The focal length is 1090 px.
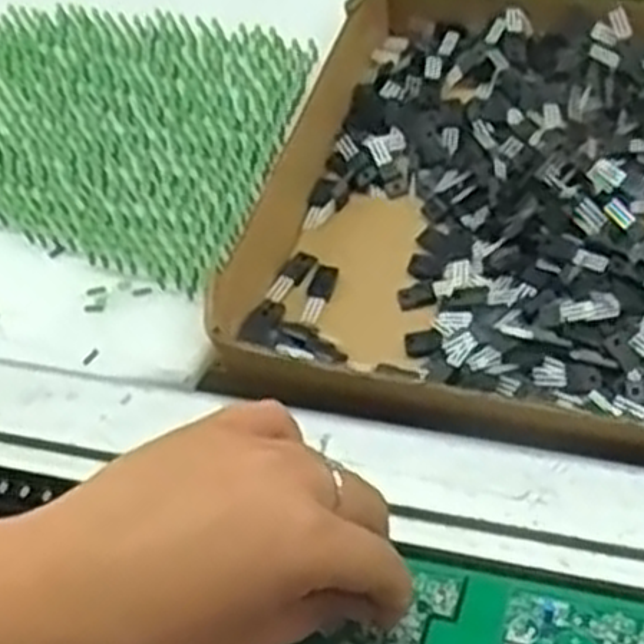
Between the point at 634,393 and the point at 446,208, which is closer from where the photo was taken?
the point at 634,393

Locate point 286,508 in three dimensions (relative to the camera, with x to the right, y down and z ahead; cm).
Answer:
(-1.0, 5.2, 30.5)

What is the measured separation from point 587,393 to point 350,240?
136mm

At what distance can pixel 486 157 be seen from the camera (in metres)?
0.490

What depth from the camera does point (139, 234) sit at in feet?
1.633

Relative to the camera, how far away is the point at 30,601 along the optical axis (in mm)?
288

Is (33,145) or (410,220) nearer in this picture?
(410,220)

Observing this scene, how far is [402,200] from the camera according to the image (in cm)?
49.4

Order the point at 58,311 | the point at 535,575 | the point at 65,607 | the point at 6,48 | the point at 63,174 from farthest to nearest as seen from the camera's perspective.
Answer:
1. the point at 6,48
2. the point at 63,174
3. the point at 58,311
4. the point at 535,575
5. the point at 65,607

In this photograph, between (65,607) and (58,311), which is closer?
(65,607)

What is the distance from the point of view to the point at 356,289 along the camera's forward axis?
0.467 m

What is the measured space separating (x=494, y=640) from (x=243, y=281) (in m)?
0.184

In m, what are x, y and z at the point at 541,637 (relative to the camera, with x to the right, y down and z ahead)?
(0.072, 0.104, 0.348)

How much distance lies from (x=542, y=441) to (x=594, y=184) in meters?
0.133

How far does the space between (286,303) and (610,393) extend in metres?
0.142

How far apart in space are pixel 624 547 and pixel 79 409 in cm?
21.4

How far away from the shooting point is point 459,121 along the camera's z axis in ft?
1.678

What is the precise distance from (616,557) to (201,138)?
28.0cm

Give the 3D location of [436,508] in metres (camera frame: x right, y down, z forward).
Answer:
(0.040, 0.065, 0.376)

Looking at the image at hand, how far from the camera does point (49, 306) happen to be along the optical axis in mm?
482

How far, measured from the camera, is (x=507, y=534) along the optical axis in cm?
36.8

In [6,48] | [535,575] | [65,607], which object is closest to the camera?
[65,607]

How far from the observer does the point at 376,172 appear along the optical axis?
501 millimetres
